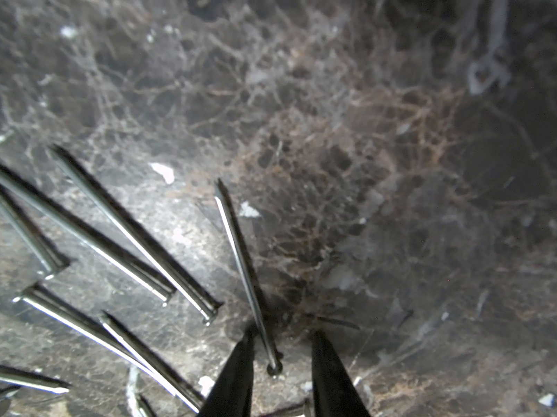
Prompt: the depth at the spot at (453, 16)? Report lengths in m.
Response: 0.059 m

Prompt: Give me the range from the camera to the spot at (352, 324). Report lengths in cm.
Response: 9.0 cm

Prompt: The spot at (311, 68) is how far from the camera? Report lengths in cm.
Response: 6.4 cm

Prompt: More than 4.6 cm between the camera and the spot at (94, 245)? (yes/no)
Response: Yes

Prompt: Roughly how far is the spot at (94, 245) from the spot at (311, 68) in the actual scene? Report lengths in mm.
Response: 88 mm

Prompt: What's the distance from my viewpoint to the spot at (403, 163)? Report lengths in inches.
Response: 2.8 in

